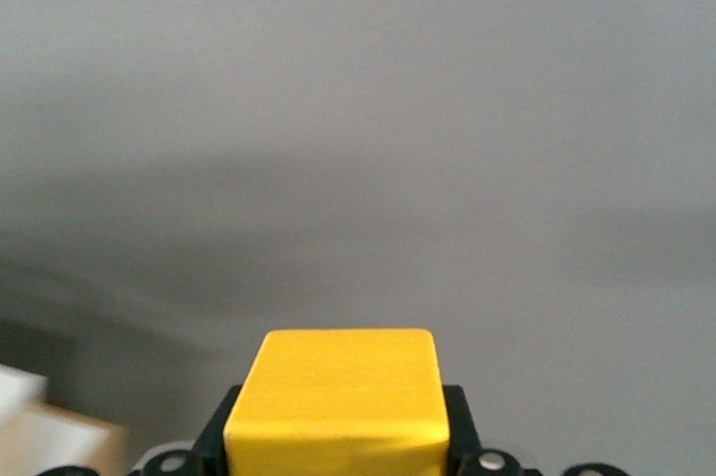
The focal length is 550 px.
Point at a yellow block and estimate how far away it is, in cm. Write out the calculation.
Location: (336, 434)
Edge pixels: (226, 446), (447, 446)
Size in the image = 447 - 226 = 221 px
True size ≈ 4.7 cm
Depth = focal length * true size / size in the image = 550 * 4.7 / 221 = 11.7 cm
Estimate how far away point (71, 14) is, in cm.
39.8
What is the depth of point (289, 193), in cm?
42.9
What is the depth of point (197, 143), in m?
0.423
